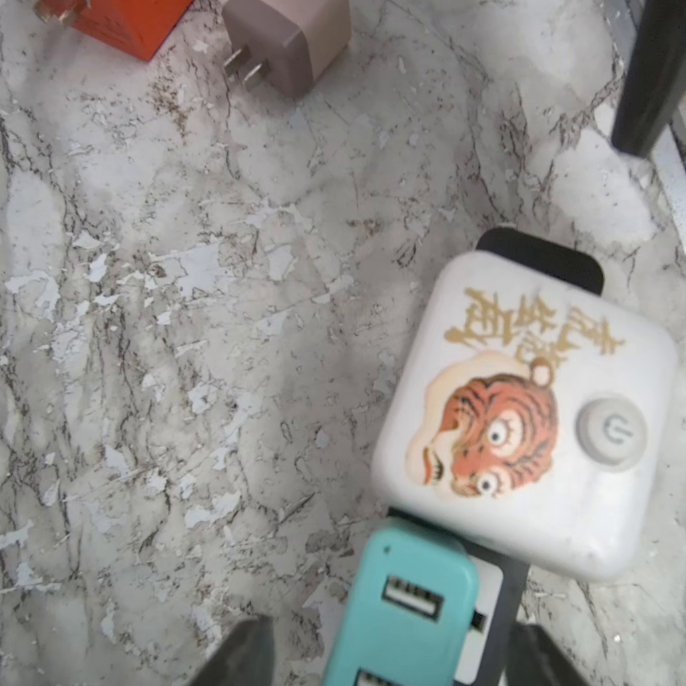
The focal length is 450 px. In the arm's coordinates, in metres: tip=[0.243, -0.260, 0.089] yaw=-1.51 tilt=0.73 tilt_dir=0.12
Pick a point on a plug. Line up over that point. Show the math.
Plug: pixel (288, 25)
Going straight down, the gripper lands at: (398, 586)
Error right in the image ≈ -0.044 m
Error up in the image ≈ 0.219 m
Image right, in the arm's axes = (cos(yaw), sin(yaw)) = (cos(-1.51), sin(-1.51)) = (0.061, -0.998)
Image up, in the arm's axes = (-sin(yaw), cos(yaw)) = (0.998, 0.061)
Move = error right * image right + error up * image up = -0.044 * (0.061, -0.998) + 0.219 * (0.998, 0.061) = (0.216, 0.057) m
New position = tip + move = (0.243, -0.260) + (0.216, 0.057) = (0.459, -0.203) m
Distance to move = sqrt(0.216^2 + 0.057^2) = 0.223 m
Lined up already (within 0.02 m)? 0.223 >= 0.02, so no
